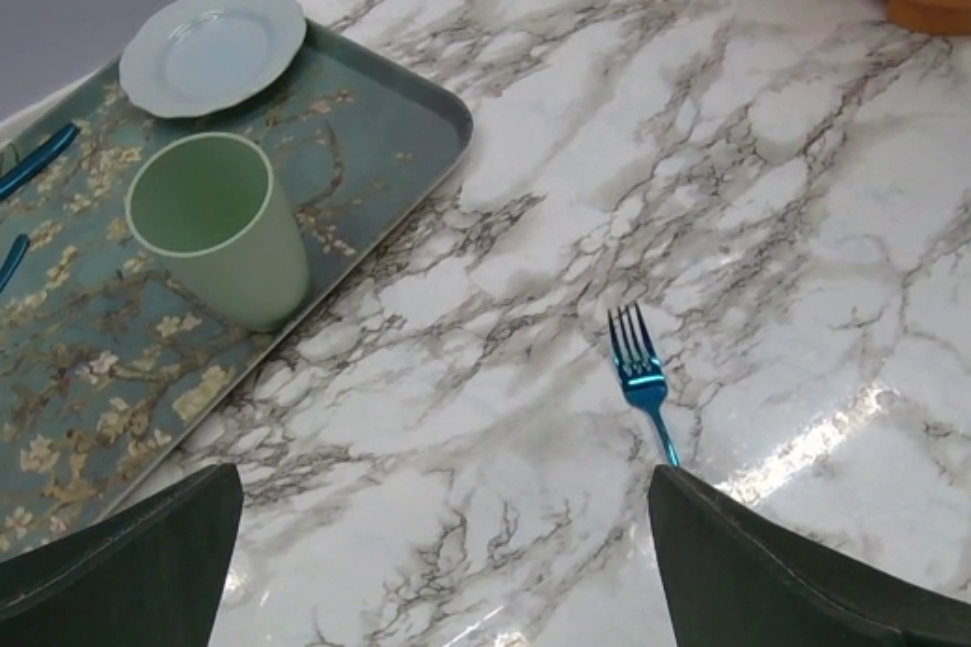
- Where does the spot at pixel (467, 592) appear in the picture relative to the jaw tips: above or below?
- Below.
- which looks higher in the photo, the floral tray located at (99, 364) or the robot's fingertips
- The floral tray located at (99, 364).
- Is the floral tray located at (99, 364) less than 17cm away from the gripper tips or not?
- No.
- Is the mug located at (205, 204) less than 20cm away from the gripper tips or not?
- No.
